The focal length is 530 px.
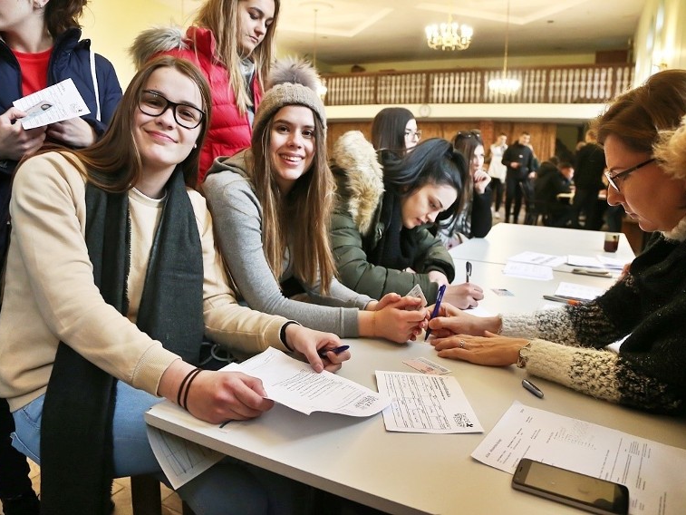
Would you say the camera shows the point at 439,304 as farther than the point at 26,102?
Yes

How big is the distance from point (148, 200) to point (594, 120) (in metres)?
1.13

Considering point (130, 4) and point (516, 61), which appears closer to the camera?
point (130, 4)

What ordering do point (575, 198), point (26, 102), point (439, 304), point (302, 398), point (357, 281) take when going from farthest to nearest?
1. point (575, 198)
2. point (357, 281)
3. point (439, 304)
4. point (26, 102)
5. point (302, 398)

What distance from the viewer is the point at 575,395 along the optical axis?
1.14m

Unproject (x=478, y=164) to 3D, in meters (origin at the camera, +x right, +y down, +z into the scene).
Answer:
(0.92, -0.64, 3.67)

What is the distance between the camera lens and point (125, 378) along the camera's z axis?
1.07 metres

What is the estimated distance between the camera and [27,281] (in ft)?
3.81

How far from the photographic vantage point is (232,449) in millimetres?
891

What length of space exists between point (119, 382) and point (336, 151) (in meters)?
1.28

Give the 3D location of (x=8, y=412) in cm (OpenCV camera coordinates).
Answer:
(-95, 44, 148)

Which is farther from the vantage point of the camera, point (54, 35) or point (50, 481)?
point (54, 35)

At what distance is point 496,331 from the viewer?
151 cm

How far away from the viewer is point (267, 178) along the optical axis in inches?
63.9

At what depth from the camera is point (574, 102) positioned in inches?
403

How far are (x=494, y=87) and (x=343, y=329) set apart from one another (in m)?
10.0

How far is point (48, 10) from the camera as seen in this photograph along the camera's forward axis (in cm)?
149

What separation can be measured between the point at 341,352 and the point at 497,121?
36.0ft

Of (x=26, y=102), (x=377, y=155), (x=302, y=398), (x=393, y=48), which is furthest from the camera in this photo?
(x=393, y=48)

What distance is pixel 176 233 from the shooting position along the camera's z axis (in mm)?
1317

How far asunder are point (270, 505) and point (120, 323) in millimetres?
512

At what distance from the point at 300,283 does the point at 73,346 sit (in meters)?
0.80

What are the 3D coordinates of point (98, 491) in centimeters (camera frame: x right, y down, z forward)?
(-51, 49, 110)
